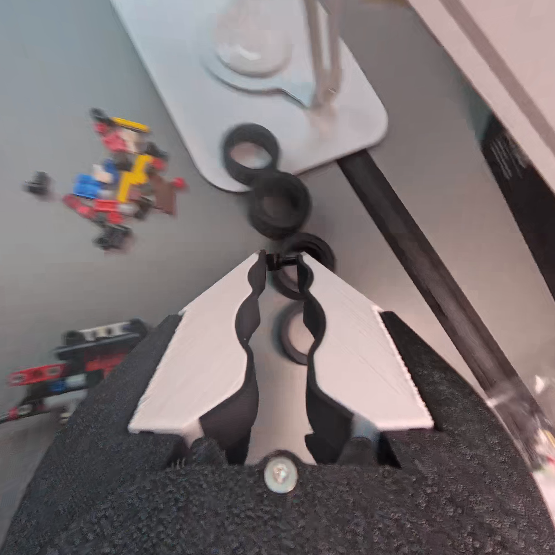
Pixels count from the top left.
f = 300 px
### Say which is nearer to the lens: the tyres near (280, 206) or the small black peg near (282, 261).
the small black peg

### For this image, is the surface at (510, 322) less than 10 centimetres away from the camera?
nope

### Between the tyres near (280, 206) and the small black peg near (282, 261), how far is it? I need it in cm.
6.6 centimetres

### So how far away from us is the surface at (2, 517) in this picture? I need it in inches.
6.3 inches

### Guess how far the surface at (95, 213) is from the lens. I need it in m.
0.205 metres

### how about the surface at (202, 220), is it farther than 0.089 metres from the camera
yep

